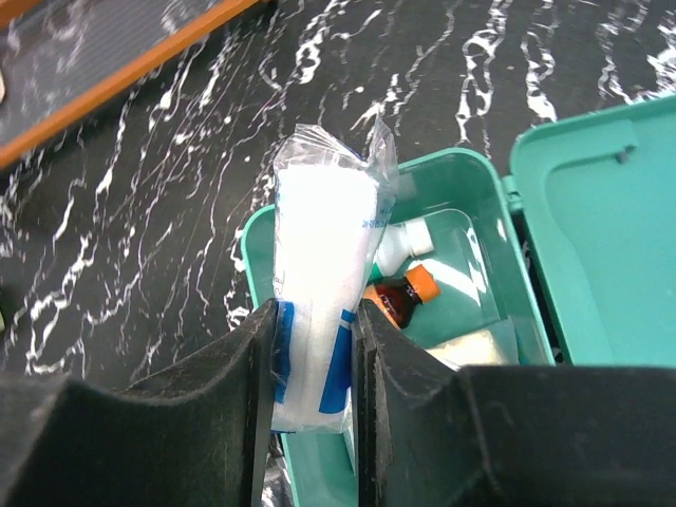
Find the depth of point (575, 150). 24.1 cm
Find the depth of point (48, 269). 45.5 cm
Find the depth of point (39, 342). 44.8 cm
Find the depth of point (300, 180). 11.3 cm
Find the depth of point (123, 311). 42.4 cm
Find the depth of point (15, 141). 45.5 cm
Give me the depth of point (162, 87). 44.0 cm
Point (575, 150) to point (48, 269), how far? 51.3 cm
